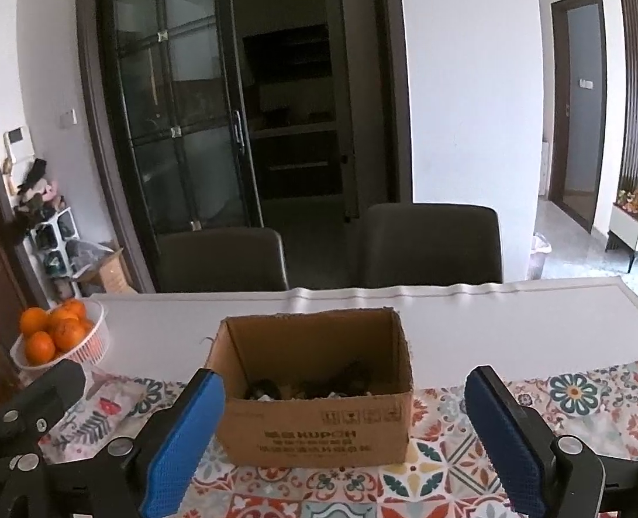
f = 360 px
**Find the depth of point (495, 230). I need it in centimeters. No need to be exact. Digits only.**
86

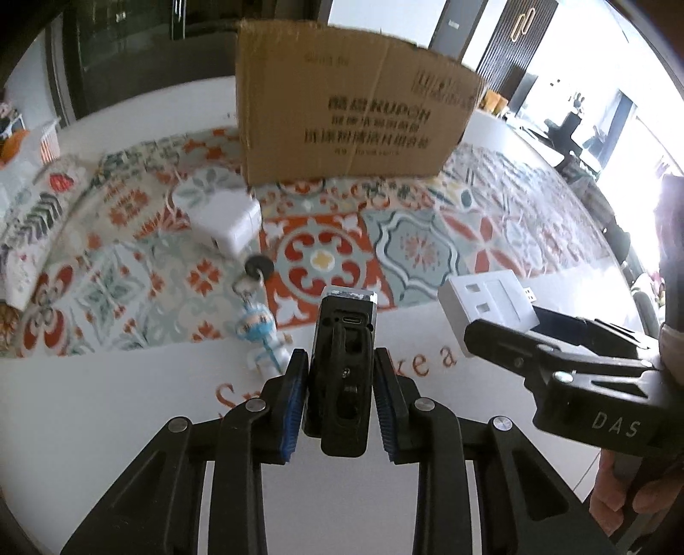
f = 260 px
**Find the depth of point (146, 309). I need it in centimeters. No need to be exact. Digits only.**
16

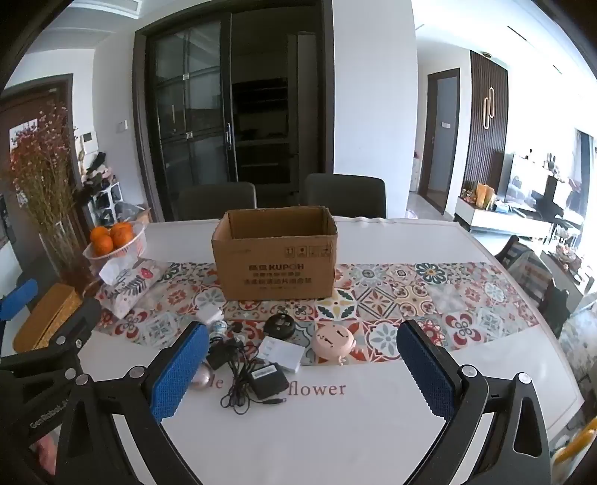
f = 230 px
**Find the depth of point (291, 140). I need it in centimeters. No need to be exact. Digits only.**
164

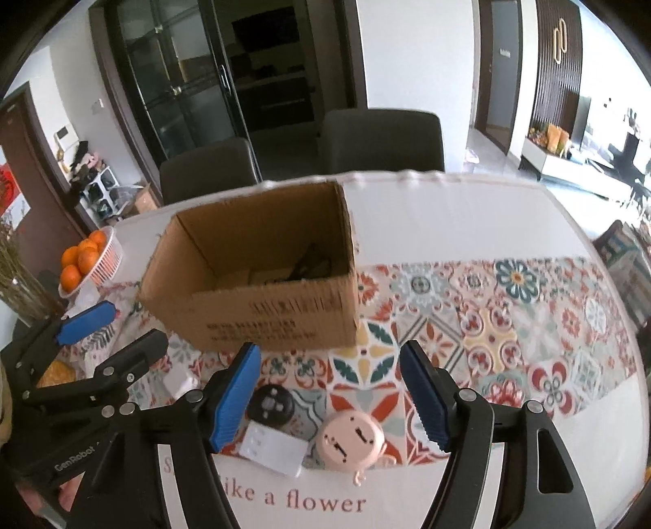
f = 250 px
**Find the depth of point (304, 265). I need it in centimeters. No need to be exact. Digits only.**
35

